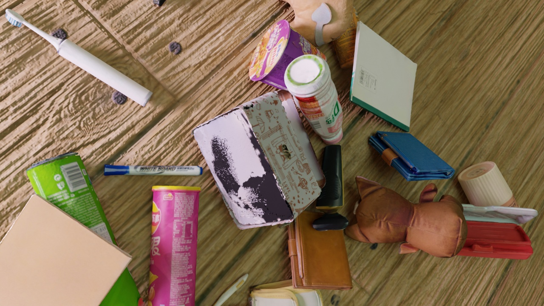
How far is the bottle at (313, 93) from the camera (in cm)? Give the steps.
Edge pixels: (300, 56), (329, 144)
Actual size ≈ 15.3 cm
Size in pixels = sqrt((329 - 300)^2 + (144 - 56)^2) = 93 px
Focal length ≈ 390 px
Distance = focal length * actual size / size in pixels = 390 * 15.3 / 93 = 64.2 cm
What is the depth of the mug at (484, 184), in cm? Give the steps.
Edge pixels: (482, 161), (505, 206)
Actual size ≈ 10.7 cm
Size in pixels = sqrt((505 - 482)^2 + (206 - 161)^2) = 51 px
Distance = focal length * actual size / size in pixels = 390 * 10.7 / 51 = 81.8 cm
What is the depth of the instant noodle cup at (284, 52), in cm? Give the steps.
Edge pixels: (296, 31), (252, 80)
Actual size ≈ 11.2 cm
Size in pixels = sqrt((296 - 252)^2 + (80 - 31)^2) = 66 px
Distance = focal length * actual size / size in pixels = 390 * 11.2 / 66 = 66.2 cm
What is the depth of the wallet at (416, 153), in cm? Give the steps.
Edge pixels: (377, 131), (436, 179)
Actual size ≈ 14.3 cm
Size in pixels = sqrt((436 - 377)^2 + (179 - 131)^2) = 76 px
Distance = focal length * actual size / size in pixels = 390 * 14.3 / 76 = 73.4 cm
